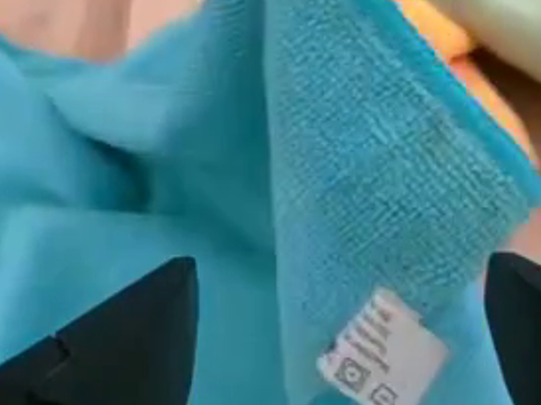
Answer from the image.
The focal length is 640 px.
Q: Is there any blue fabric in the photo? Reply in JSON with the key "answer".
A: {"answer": "yes"}
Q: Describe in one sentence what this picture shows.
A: A blue textured cloth with a white tag lies folded between two dark gripper fingers, with some yellow, orange and pale green items at the top right.
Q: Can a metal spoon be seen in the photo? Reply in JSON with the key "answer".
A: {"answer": "no"}
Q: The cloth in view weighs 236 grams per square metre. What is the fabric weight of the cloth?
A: 236 grams per square metre
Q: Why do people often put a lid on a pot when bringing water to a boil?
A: A lid traps heat, so the water boils sooner.
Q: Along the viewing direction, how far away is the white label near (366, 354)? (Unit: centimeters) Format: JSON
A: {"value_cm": 13.6}
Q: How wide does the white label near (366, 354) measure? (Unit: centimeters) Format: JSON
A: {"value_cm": 2.3}
